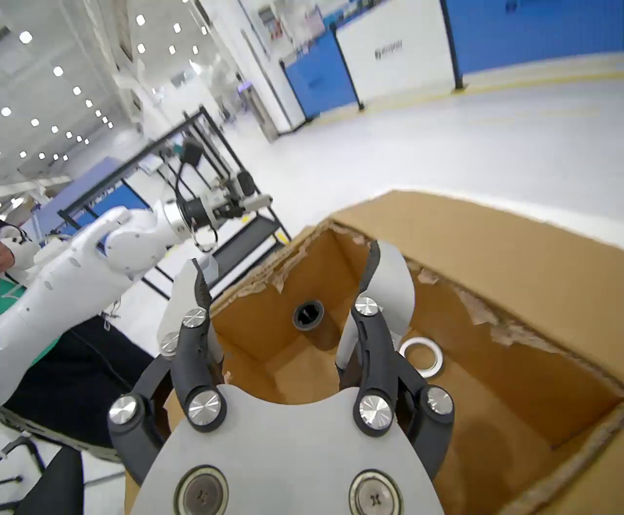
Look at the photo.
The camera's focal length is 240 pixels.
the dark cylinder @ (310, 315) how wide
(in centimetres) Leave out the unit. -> 4.3
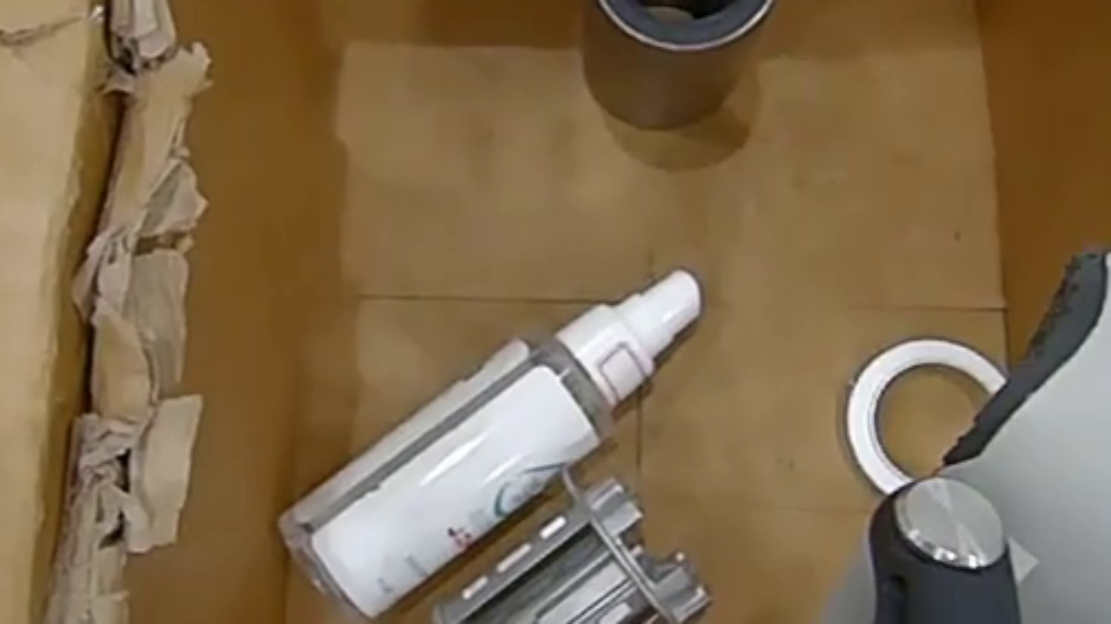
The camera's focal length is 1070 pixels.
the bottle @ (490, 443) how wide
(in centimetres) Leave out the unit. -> 3.8
